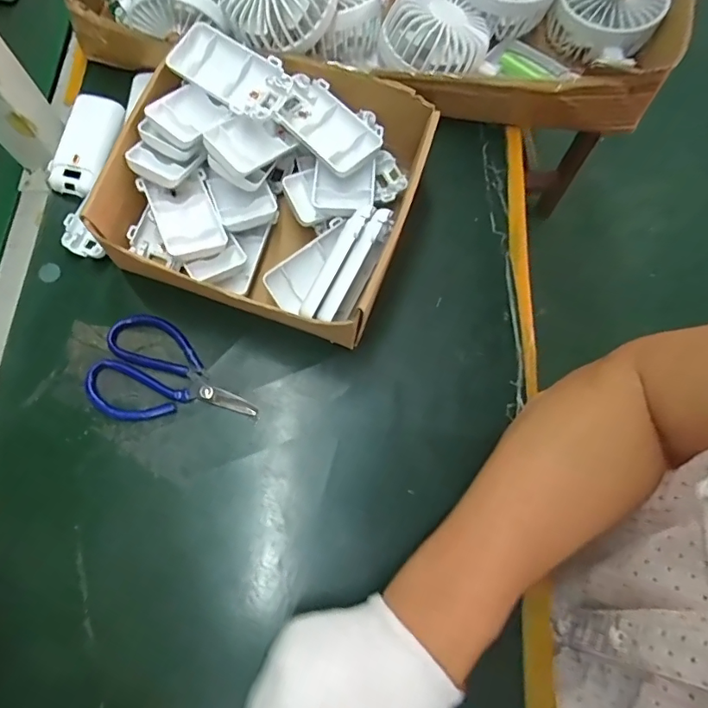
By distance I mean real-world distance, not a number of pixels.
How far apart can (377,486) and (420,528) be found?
1.58 inches

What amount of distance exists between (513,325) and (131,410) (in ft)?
0.97

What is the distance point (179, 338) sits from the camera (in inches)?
14.66

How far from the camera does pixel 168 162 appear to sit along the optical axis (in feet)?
1.19

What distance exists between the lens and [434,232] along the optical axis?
42.2 centimetres

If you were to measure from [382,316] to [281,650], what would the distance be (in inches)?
9.33

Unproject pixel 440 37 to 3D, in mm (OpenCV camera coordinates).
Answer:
(66, -250, 402)

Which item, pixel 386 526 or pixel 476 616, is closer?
pixel 476 616

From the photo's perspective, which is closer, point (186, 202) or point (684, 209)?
point (186, 202)

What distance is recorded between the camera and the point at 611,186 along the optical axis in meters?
1.20

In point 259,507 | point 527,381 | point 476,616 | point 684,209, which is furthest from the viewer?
point 684,209

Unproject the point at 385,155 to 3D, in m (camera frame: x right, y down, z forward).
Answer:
(0.024, -0.161, 0.409)

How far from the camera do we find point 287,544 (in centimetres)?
34.1

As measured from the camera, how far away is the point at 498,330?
0.40 metres

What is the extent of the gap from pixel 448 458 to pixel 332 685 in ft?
0.54

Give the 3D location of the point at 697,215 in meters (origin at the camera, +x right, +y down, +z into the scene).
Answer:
(0.742, -0.303, 1.187)

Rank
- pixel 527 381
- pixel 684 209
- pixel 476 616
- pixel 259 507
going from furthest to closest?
pixel 684 209 → pixel 527 381 → pixel 259 507 → pixel 476 616

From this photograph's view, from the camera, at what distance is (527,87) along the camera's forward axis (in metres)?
0.40

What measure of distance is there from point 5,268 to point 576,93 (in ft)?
1.57

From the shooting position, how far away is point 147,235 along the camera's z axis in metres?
0.38

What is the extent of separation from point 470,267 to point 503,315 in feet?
0.16

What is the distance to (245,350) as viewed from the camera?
388 millimetres

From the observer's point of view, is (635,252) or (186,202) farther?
(635,252)
